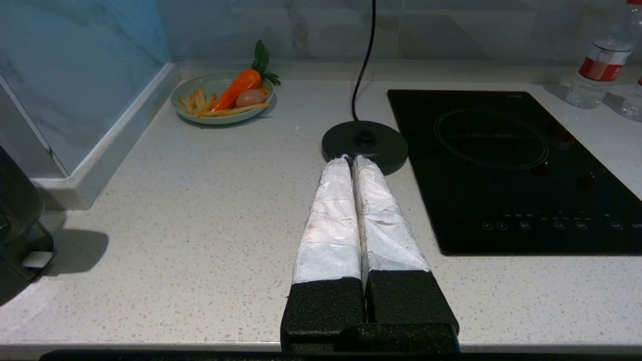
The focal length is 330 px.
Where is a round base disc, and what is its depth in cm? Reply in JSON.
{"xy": [368, 139], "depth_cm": 52.6}
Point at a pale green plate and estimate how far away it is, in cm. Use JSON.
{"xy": [214, 81], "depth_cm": 70.4}
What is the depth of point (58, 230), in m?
0.41
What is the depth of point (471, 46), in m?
0.72
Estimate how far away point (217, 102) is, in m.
0.61
